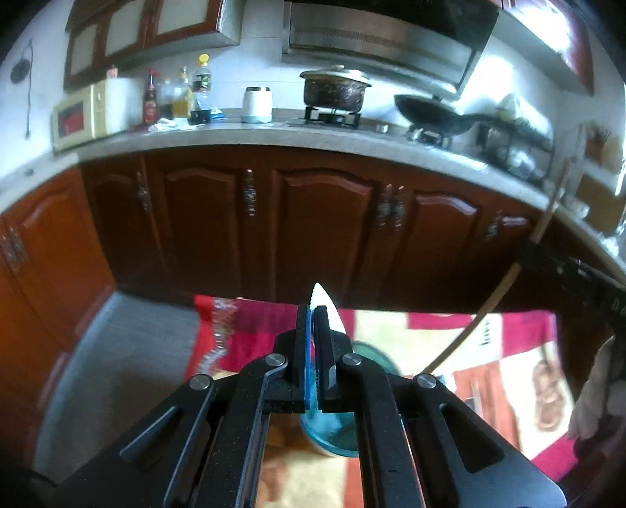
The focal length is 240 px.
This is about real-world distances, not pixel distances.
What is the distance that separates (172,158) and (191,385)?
2.435ft

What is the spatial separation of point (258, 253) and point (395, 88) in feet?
3.247

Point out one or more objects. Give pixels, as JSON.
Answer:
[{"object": "chopstick", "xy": [489, 305]}, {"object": "white knife", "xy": [332, 311]}]

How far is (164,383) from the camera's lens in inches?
28.11

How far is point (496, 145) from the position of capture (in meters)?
0.882

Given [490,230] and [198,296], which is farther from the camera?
[490,230]

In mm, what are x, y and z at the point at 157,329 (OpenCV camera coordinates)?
(-691, 334, 906)

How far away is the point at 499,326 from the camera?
37.9 cm

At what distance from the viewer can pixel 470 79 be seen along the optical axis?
0.736 meters

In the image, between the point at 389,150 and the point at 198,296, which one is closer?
the point at 198,296

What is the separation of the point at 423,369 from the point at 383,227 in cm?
46.7

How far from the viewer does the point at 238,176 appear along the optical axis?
0.643 meters

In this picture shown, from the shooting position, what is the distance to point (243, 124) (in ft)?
2.045

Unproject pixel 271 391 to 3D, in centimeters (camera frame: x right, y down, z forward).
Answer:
(-1.2, 4.4, 6.9)

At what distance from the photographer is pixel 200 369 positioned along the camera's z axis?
0.329m

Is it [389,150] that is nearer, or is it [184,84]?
[389,150]

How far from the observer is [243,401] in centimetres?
5.7

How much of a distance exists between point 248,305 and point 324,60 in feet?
3.612
